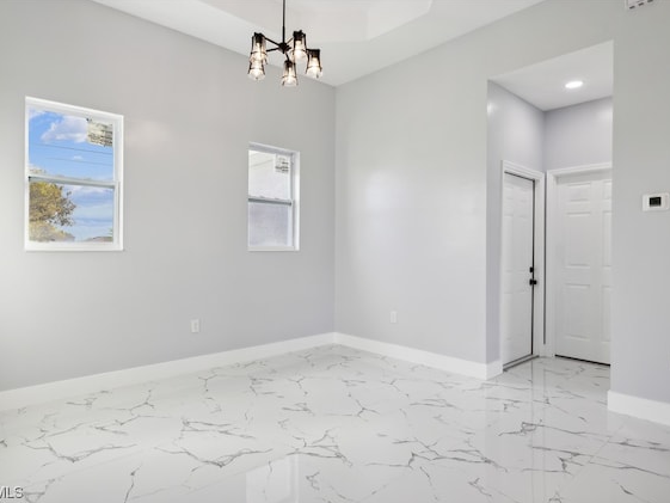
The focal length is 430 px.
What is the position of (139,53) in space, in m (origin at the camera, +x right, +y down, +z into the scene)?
(-1.72, -1.74, 3.71)

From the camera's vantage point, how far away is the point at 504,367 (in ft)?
14.4

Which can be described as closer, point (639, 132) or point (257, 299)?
point (639, 132)

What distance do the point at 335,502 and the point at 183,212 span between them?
9.52ft

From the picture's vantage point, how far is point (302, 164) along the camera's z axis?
5.07 metres

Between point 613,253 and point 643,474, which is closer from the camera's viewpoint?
point 643,474

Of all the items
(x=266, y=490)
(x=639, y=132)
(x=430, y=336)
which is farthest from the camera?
(x=430, y=336)

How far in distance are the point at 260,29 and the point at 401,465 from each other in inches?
148

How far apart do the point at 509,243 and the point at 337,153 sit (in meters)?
2.31

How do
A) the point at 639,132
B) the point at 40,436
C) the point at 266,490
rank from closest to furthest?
the point at 266,490
the point at 40,436
the point at 639,132

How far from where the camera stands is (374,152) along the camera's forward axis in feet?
16.4

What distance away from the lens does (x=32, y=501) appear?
6.58 ft

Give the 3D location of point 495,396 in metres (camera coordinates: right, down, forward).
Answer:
(1.33, 1.20, 3.59)

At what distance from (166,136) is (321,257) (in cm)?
228

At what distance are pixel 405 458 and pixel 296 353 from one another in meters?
2.54

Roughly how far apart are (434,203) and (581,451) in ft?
8.27

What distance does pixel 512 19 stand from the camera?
3783 millimetres

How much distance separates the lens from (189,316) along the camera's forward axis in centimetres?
408

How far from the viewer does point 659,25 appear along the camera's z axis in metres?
3.05

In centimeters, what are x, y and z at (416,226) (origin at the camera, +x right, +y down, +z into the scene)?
(86, -27, 459)

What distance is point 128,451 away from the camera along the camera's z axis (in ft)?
8.19

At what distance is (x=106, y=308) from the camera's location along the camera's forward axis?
355cm

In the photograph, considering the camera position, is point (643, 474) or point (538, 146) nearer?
point (643, 474)
